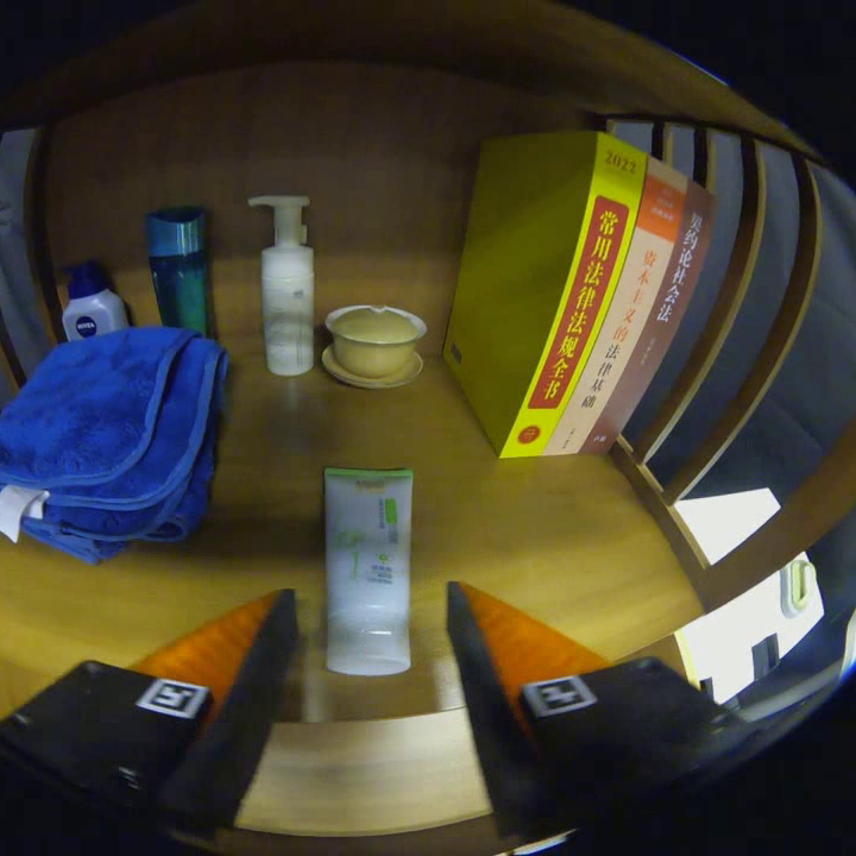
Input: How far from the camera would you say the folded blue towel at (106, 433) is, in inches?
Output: Maybe 7.2 in.
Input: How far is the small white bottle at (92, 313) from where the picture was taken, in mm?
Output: 263 mm or so.
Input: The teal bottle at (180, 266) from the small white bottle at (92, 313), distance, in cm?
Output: 10.1 cm
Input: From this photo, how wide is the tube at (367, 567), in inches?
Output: It's about 1.6 in across.
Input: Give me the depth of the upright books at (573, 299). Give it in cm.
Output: The camera is 18.9 cm from the upright books at (573, 299).
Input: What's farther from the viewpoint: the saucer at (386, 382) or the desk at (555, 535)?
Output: The saucer sits farther back.
